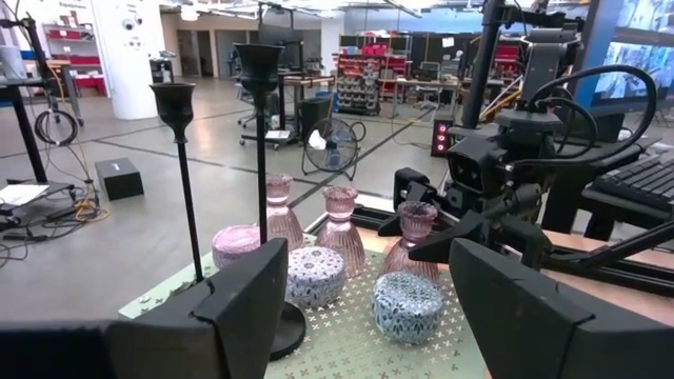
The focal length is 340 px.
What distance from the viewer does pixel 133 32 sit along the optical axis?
15.514 feet

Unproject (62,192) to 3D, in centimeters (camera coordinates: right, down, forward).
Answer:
(-237.9, 0.4, 289.1)

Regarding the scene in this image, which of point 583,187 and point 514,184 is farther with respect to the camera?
point 583,187

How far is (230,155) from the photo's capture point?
395.7 cm

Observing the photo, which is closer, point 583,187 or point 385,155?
point 583,187

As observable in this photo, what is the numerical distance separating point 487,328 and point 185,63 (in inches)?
275.76

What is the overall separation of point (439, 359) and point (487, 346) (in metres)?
0.21

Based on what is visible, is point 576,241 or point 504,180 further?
point 576,241

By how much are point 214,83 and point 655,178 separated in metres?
6.51

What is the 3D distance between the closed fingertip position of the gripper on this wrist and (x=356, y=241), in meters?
0.27

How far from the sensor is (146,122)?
5132mm

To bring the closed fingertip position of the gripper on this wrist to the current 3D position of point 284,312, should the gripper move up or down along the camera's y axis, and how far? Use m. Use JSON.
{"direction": "down", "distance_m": 0.089}

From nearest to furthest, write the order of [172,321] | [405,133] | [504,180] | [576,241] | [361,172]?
[172,321] → [504,180] → [576,241] → [361,172] → [405,133]

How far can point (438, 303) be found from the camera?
28.6 centimetres

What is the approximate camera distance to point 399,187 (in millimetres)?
435

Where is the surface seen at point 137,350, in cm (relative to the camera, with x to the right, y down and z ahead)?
(-2.4, 1.8, 3.9)

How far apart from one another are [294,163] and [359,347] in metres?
3.57

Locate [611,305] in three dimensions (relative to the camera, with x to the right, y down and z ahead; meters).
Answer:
(0.052, 0.022, 0.064)

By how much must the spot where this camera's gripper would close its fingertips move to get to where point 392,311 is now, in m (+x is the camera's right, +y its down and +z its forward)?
(0.034, 0.081, 0.176)

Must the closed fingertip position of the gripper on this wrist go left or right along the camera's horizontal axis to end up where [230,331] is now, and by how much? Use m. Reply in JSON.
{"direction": "left", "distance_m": 0.031}

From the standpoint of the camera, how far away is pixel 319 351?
0.28m

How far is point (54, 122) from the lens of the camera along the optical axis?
2.74 metres

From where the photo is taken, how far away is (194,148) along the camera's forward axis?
4175 mm

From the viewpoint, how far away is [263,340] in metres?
0.08

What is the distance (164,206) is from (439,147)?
310.7 cm

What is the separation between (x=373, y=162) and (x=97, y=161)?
283.4 centimetres

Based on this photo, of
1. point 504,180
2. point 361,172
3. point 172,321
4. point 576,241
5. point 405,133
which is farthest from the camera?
point 405,133
